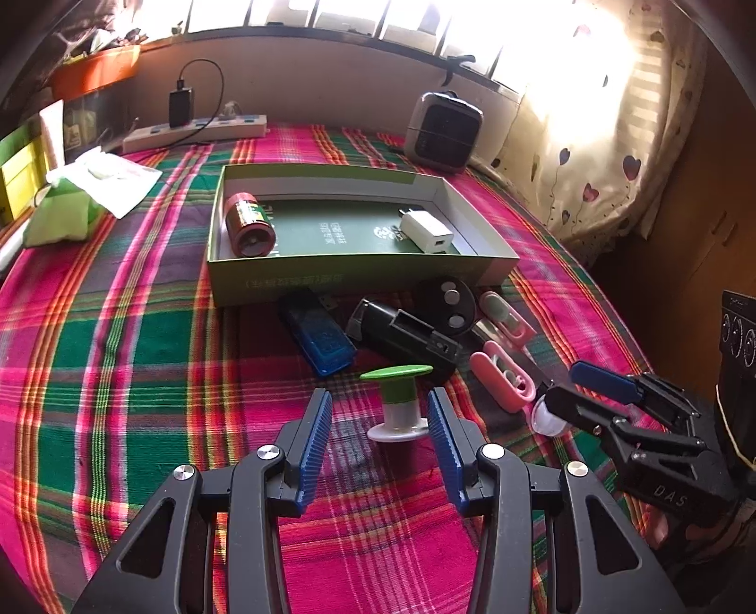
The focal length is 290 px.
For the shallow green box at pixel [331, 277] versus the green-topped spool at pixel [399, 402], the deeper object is the shallow green box.
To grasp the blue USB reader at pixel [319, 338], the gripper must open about 1 inch.
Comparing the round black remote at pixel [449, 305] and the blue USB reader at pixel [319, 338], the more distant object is the round black remote.
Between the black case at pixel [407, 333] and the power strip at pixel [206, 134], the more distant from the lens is the power strip.
